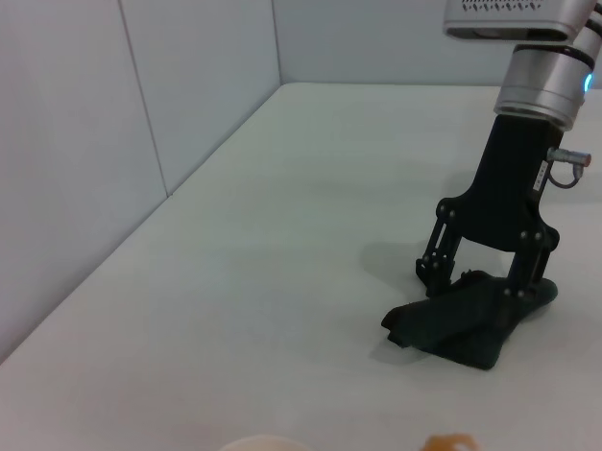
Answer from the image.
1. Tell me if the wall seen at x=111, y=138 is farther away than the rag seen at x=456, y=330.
Yes
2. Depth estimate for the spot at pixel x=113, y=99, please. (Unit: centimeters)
It's about 57.5 centimeters away.
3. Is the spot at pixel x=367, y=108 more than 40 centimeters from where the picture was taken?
Yes
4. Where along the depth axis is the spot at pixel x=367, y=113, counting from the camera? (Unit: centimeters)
The camera is 85.8 centimeters from the spot at pixel x=367, y=113.
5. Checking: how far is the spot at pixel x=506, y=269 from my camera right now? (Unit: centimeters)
53.4 centimeters.
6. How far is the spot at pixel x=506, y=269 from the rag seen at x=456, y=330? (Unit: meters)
Looks like 0.122 meters.
